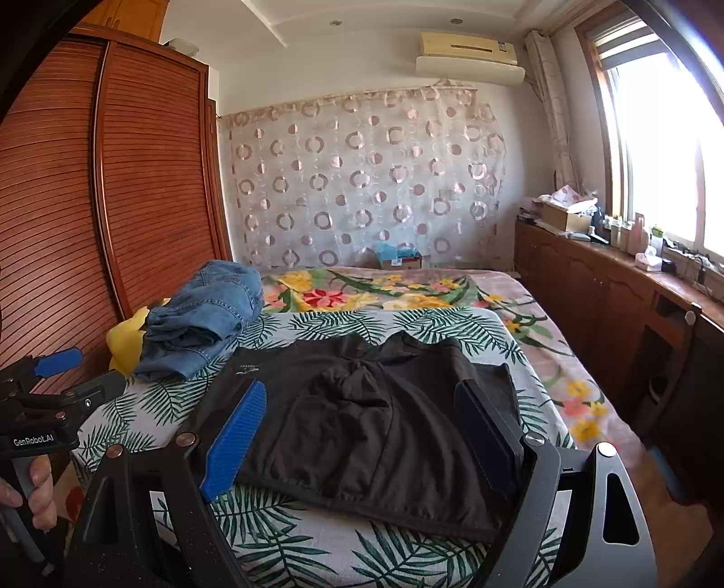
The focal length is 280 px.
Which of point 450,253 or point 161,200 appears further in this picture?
point 450,253

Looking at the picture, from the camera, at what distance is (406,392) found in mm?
278

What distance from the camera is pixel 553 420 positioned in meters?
0.216

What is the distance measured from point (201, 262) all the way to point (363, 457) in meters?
1.352

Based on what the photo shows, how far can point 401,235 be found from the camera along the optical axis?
2.140 m

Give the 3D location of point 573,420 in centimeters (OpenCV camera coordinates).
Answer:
(49.8, 25.7, 47.5)

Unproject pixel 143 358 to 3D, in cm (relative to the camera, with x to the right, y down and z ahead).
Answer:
(-35.2, 7.9, 35.2)

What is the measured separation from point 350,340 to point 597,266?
55.07 inches

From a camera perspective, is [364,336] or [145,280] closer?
[364,336]

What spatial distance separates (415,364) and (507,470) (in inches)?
10.47

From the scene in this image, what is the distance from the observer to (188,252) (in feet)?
3.701

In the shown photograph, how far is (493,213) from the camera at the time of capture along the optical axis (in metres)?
1.933

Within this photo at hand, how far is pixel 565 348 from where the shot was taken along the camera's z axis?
74.1 centimetres

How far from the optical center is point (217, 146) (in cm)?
195.9

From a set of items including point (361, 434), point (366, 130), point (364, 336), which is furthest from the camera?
point (366, 130)

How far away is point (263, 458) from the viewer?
0.215m

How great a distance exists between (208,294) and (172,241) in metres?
0.891

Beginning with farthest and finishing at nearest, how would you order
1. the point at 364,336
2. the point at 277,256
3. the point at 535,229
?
the point at 277,256
the point at 535,229
the point at 364,336

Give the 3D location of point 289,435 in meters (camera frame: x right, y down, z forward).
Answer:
(-0.067, 0.119, 0.243)

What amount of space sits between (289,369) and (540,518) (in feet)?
1.070

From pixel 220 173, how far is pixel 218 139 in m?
0.345

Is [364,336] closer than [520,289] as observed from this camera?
Yes

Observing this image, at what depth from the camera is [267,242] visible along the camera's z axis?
7.473ft
